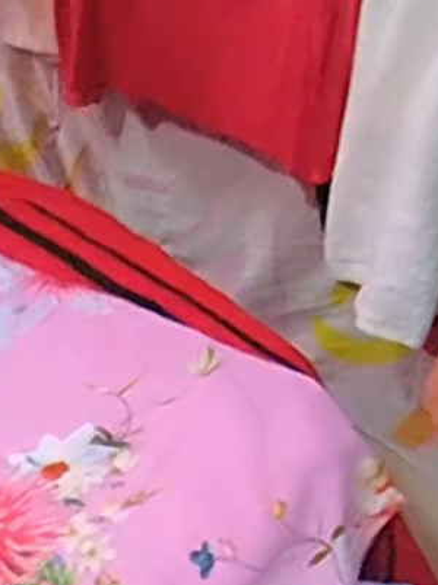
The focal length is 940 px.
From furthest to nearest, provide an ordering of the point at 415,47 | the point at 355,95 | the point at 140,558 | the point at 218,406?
the point at 355,95, the point at 415,47, the point at 218,406, the point at 140,558

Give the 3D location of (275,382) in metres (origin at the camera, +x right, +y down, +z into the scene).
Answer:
(0.037, 0.059, 0.624)

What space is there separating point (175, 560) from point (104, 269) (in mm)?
236

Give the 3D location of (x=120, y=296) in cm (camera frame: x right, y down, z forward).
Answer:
(-7.0, 0.3, 67.2)

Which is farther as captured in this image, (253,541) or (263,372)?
(263,372)

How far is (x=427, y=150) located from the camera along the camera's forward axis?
27.93 inches

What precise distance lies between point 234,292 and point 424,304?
0.40 m

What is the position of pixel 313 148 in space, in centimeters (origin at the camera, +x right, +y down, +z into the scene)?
(9.2, -14.1, 91.5)

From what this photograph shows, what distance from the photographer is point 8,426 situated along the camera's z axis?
1.955 ft

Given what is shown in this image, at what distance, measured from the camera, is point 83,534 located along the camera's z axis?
55.0 centimetres

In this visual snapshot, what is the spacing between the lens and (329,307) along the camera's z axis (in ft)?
3.47

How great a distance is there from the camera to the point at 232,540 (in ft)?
1.82

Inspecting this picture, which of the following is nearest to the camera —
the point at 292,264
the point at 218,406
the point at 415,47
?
the point at 218,406

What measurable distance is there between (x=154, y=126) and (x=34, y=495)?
23.77 inches

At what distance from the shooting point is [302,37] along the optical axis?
0.84m

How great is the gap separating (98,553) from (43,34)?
0.75 m

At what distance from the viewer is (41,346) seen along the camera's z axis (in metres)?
0.64

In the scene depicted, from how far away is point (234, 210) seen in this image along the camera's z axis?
41.98 inches

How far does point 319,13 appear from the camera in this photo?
80.8cm

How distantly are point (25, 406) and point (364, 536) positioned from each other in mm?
230

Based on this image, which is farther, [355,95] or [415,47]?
[355,95]

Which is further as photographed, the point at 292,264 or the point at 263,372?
the point at 292,264

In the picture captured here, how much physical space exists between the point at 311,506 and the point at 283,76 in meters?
0.46
